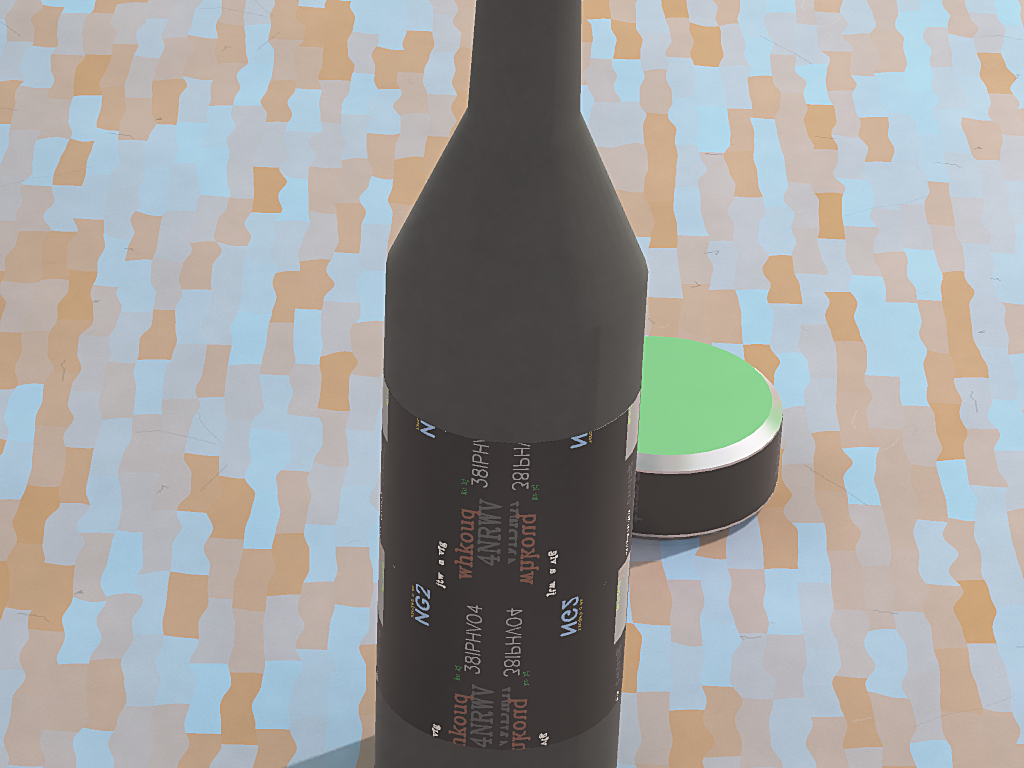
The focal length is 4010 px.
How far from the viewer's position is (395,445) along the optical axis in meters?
1.172

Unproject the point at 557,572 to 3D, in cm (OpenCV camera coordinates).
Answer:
(1.3, 5.5, 117.5)

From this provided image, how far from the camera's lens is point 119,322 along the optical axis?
4.864ft

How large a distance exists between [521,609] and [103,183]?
0.448 meters

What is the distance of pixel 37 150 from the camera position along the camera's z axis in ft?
5.218

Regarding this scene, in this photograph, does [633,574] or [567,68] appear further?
[633,574]

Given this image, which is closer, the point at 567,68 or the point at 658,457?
the point at 567,68

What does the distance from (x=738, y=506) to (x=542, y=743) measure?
192mm

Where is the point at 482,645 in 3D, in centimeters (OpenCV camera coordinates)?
(-0.9, 7.7, 118.6)

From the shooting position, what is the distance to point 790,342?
1488mm

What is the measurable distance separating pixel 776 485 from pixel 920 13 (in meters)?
0.380

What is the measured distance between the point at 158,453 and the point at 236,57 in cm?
30.1

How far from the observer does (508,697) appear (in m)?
1.196

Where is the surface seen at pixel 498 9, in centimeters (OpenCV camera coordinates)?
(-0.4, -10.3, 110.3)

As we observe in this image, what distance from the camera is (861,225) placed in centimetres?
156.4

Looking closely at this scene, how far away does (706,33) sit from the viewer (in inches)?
66.85

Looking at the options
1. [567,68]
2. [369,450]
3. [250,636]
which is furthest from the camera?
[369,450]

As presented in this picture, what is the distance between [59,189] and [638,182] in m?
0.228

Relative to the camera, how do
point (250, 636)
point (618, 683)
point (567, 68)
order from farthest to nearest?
point (250, 636) > point (618, 683) > point (567, 68)

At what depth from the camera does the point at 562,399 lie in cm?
114.3

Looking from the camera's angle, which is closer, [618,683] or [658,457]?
[618,683]

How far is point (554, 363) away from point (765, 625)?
229 millimetres

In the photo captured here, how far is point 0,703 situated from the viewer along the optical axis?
128.3 cm
